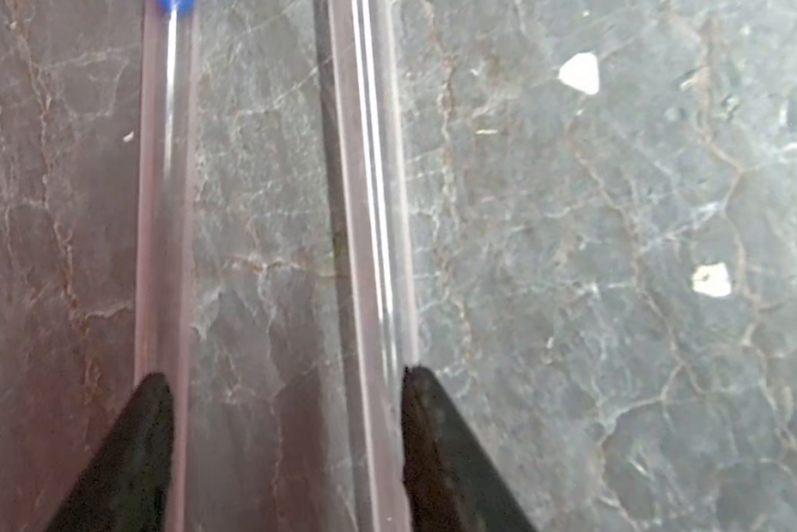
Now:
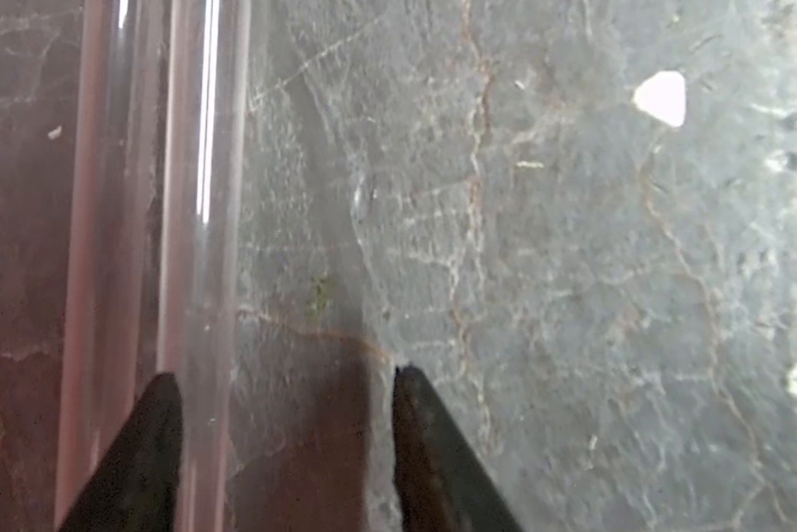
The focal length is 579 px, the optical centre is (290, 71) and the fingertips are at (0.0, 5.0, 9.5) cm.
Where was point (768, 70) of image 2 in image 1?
[657, 46]
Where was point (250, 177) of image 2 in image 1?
[277, 159]
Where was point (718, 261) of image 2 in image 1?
[632, 194]
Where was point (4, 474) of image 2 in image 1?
[100, 408]
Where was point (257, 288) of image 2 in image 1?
[287, 244]
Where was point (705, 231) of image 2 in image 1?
[621, 172]
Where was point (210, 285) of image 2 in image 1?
[252, 244]
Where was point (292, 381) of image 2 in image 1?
[318, 314]
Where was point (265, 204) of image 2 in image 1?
[290, 179]
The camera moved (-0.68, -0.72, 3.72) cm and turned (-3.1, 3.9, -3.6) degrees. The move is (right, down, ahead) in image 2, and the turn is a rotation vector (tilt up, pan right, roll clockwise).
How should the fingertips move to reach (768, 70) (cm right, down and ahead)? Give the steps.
In image 1: (657, 46)
Lens distortion: small
Corrected for the turn = (657, 46) rotated by (3.1, -3.9, 3.6) degrees = (607, 37)
Disparity in x = 607 - 768 = -161 px
Pixels from centre = 607 - 290 = 317 px
Depth = (focal length * move right - pixels from centre * move ahead) / disparity = (579 * (-0.68) - 317 * 3.72) / (-161) = (-393.72 - 1179.24) / (-161) = -1572.96 / (-161) = 9.8 cm
Right of the camera = (x - centre x) * depth / focal length = (768 - 290) * 9.8 / 579 = 8.1 cm
Down from the camera = (y - centre y) * depth / focal length = (70 - 71) * 9.8 / 579 = 0.0 cm
Offset = (right, down, depth) - fingertips = (8.1, 0.0, 9.8) - (0.0, 5.0, 9.5) = (8.1, -5.0, 0.3) cm
If I closed now, would that point be between the fingertips? no
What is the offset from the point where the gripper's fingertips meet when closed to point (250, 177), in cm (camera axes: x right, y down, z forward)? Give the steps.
In image 1: (277, 159)
Lens distortion: small
Corrected for the turn = (277, 159) rotated by (3.1, -3.9, 3.6) degrees = (233, 125)
Disparity in y = 125 - 177 = -52 px
Pixels from centre = 125 - 71 = 54 px
Depth = (focal length * move down - pixels from centre * move ahead) / disparity = (579 * (-0.72) - 54 * 3.72) / (-52) = (-416.88 - 200.88) / (-52) = -617.76 / (-52) = 11.9 cm
Right of the camera ≈ -0.8 cm
Down from the camera ≈ 2.0 cm
Offset = (right, down, depth) - fingertips = (-0.8, 2.0, 11.9) - (0.0, 5.0, 9.5) = (-0.8, -3.0, 2.4) cm
If I closed now, would that point be between the fingertips? no
